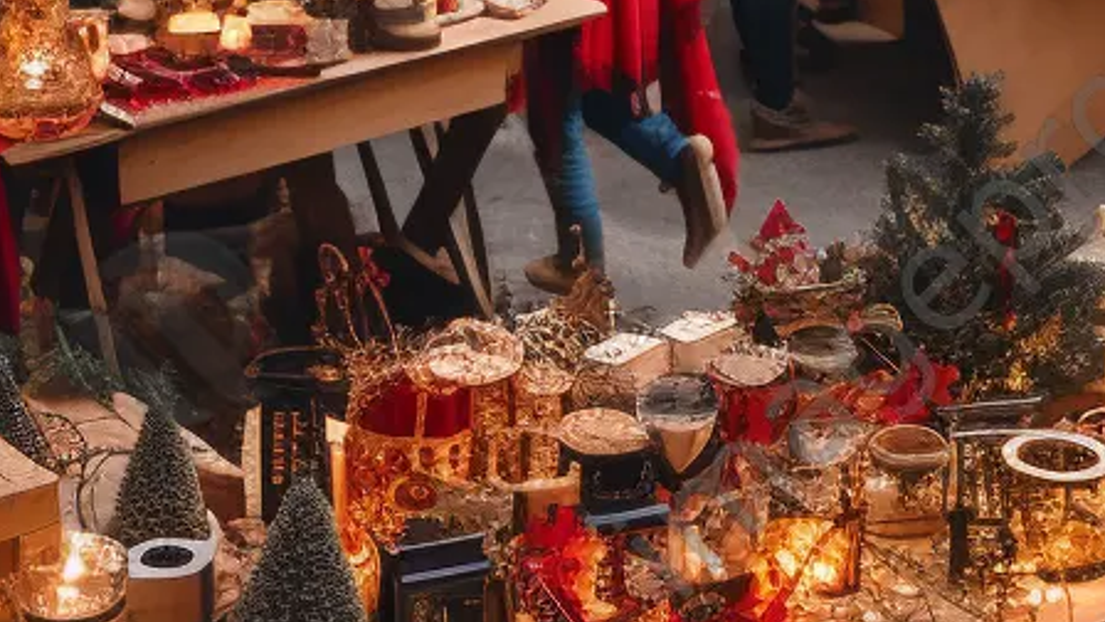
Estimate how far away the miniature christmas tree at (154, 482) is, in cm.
276.8
